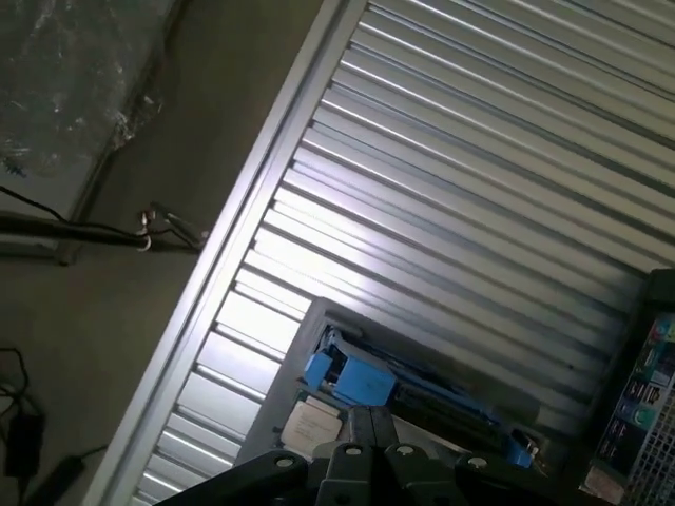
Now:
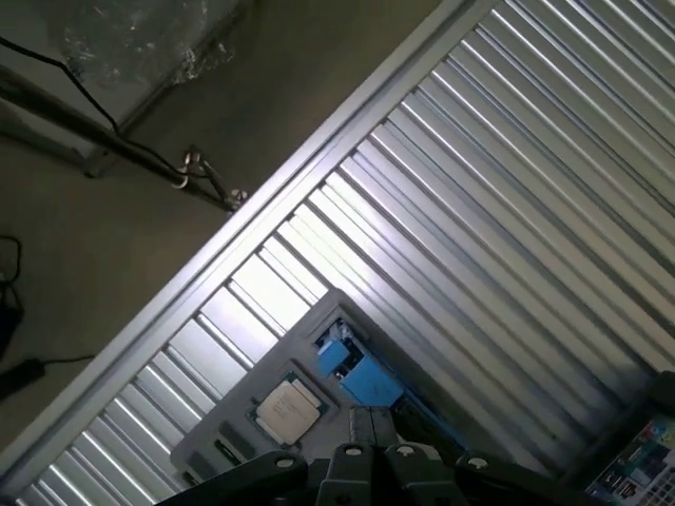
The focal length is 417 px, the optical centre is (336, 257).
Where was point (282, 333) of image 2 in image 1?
[281, 357]
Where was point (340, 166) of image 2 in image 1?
[283, 179]
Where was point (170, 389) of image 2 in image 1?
[193, 446]
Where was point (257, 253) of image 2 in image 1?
[233, 289]
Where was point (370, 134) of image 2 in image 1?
[302, 140]
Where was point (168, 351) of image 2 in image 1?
[179, 411]
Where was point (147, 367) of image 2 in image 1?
[164, 433]
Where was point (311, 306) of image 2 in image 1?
[301, 322]
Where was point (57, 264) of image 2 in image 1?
[60, 358]
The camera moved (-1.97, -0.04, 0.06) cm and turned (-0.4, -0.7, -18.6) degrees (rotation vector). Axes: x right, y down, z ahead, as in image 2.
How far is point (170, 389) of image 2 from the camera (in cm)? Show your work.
Same point in image 1: (193, 446)
Lens distortion: small
Without the rotation = (193, 446) rotated by (0.4, 0.7, 18.6) degrees = (147, 387)
Parallax in x = 147 - 170 = -23 px
Pixels from centre = 147 - 336 = -189 px
Depth = (focal length · move right - pixels from centre · move ahead) / parallax = (417 · (-1.97) - (-189) · 0.06) / (-23) = (-821.49 - (-11.34)) / (-23) = -810.15 / (-23) = 35.2 cm
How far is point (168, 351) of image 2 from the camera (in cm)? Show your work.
Same point in image 1: (179, 411)
Lens distortion: small
Without the rotation = (179, 411) rotated by (0.4, 0.7, 18.6) degrees = (145, 350)
Parallax in x = 145 - 168 = -23 px
Pixels from centre = 145 - 336 = -191 px
Depth = (focal length · move right - pixels from centre · move ahead) / parallax = (417 · (-1.97) - (-191) · 0.06) / (-23) = (-821.49 - (-11.46)) / (-23) = -810.03 / (-23) = 35.2 cm
